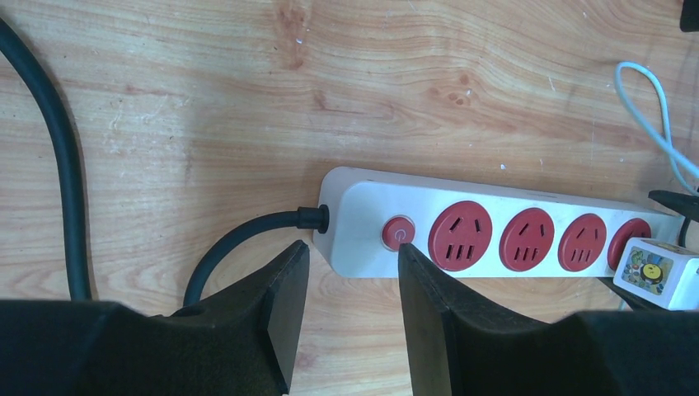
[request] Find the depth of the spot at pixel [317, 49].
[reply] Measured from the camera, the spot at pixel [317, 49] is 157 mm away.
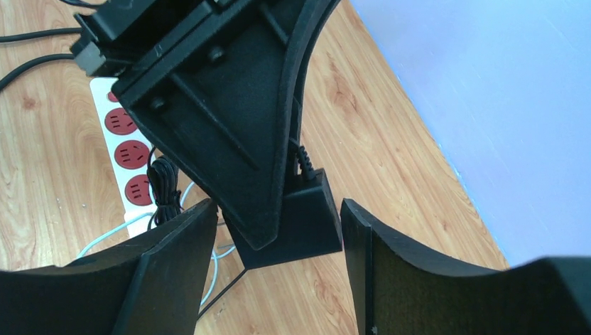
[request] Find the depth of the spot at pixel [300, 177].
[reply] Measured from the camera, the spot at pixel [300, 177] is 141 mm away.
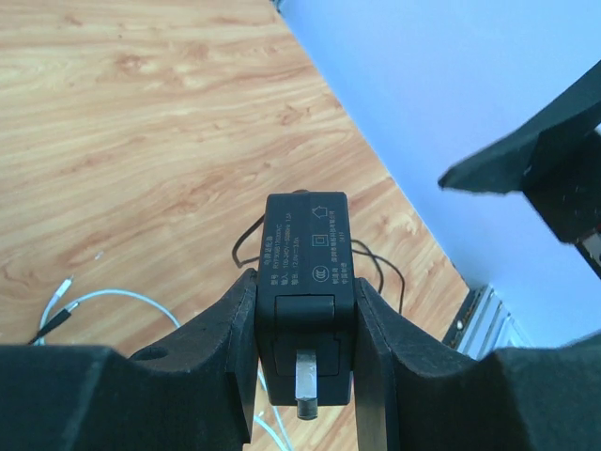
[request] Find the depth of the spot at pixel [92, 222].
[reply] Measured from the camera, the spot at pixel [92, 222] is 387 mm away.
